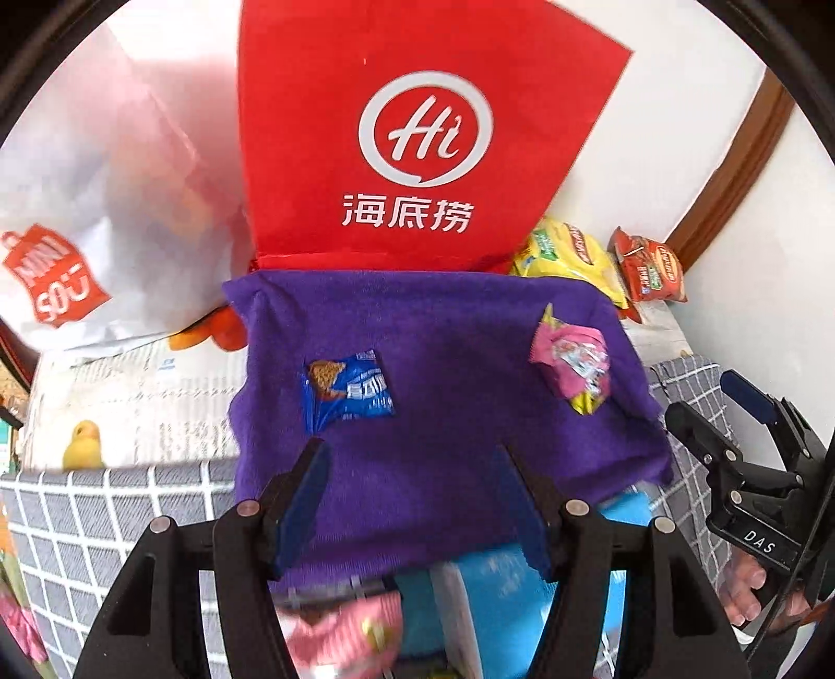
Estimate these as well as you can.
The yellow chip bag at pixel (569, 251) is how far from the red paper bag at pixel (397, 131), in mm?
About 259 mm apart.
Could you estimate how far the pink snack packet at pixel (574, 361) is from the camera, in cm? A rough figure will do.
Approximately 22 cm.
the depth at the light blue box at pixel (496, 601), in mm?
126 mm or so.
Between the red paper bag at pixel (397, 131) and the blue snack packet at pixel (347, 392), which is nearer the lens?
It looks like the red paper bag is nearer.
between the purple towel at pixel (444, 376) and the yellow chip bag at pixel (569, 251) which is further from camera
The yellow chip bag, by depth.
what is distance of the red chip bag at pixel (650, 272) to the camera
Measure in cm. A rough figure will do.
Looks like 39 cm.
